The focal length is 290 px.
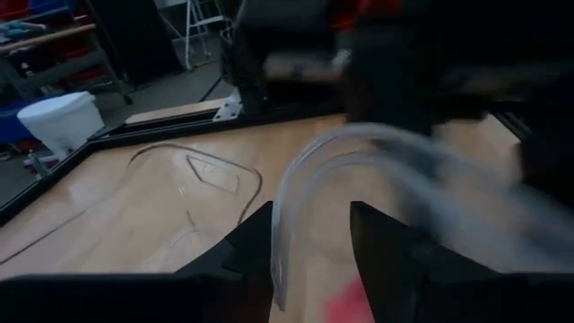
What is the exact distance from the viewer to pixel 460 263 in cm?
6.1

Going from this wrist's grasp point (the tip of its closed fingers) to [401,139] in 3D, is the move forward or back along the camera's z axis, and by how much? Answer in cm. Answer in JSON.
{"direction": "back", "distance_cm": 2.1}

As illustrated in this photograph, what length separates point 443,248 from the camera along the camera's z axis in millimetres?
68

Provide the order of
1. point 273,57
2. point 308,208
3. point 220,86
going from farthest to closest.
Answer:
point 220,86 → point 308,208 → point 273,57

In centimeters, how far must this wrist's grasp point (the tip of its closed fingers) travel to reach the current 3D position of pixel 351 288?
15.4

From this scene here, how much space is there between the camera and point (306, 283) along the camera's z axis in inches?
9.72

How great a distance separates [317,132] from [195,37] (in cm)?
482.5

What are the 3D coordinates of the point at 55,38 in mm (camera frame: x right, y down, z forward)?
(-2516, -1354, 3094)

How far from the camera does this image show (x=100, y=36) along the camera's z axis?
3556 millimetres

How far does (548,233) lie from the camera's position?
0.087m

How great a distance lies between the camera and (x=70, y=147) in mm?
2010

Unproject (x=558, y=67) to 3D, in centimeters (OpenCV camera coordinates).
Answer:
(9.0, -3.2, 9.6)

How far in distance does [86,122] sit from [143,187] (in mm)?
1964

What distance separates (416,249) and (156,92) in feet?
14.114

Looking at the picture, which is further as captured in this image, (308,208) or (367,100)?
(308,208)

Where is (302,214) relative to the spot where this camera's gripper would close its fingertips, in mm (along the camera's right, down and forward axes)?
(5, 36, 208)

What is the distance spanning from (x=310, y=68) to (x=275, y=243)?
7.1 centimetres

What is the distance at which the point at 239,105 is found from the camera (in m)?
0.571

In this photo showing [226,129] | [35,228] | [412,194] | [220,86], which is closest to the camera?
[412,194]

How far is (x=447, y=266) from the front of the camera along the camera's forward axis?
60 mm

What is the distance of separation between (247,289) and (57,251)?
0.417 m

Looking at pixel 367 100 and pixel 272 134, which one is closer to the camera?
pixel 367 100

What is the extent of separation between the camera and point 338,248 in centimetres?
27.0

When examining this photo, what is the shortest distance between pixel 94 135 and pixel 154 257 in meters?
0.459

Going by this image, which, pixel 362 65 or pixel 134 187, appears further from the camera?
pixel 134 187

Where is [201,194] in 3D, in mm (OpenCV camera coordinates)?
(-118, 41, 392)

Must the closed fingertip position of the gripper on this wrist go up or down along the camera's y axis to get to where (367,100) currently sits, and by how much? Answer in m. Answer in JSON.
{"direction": "up", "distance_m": 0.040}
